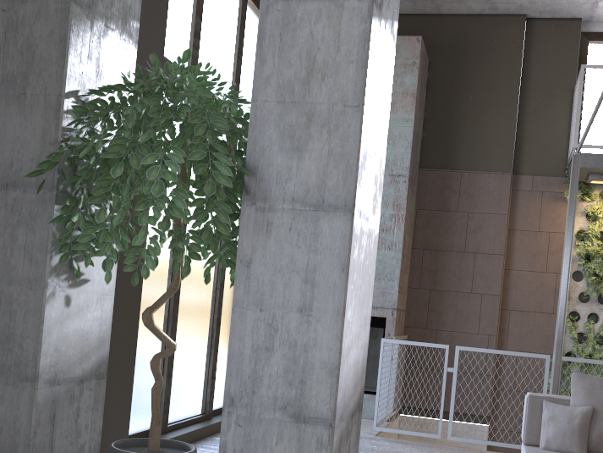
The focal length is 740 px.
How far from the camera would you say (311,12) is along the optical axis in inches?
105

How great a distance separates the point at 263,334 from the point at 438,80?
7.63 metres

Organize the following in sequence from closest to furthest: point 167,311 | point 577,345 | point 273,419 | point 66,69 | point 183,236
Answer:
point 273,419 < point 183,236 < point 66,69 < point 167,311 < point 577,345

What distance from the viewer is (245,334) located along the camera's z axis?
2.57 m

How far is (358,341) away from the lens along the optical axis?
274 centimetres

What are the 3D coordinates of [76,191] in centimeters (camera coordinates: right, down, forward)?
(-85, -13, 287)

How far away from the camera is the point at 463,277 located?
9194 millimetres

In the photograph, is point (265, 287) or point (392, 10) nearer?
point (265, 287)

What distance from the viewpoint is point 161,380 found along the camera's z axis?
9.54 feet

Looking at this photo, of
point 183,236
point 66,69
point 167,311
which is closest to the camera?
point 183,236

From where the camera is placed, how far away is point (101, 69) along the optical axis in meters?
3.12

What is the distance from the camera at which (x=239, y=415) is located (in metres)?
2.54

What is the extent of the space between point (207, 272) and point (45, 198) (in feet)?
2.38

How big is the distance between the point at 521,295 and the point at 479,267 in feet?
2.03

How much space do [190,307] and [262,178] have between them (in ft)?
13.7

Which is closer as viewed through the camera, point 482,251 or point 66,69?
point 66,69

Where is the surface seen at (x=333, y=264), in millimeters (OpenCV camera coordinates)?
(109, 130, 2519)

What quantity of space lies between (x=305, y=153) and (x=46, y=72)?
3.52 feet

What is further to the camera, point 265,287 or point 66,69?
point 66,69

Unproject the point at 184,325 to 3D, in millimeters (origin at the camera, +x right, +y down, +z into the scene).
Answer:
(-1024, 872, 6515)

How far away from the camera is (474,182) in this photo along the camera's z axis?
931 centimetres

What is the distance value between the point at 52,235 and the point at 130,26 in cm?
103

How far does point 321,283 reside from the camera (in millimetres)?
2523
